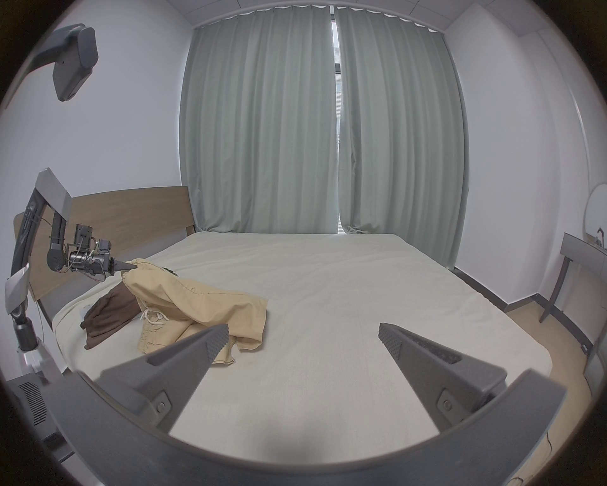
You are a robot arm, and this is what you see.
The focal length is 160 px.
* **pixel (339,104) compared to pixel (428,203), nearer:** Pixel (339,104)
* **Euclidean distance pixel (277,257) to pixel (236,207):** 79 centimetres
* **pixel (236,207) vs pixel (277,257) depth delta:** 48 centimetres
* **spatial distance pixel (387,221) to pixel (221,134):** 172 centimetres
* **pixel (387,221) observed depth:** 144 centimetres
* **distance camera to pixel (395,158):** 123 centimetres
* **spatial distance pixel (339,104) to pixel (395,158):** 67 centimetres
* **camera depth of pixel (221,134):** 121 centimetres
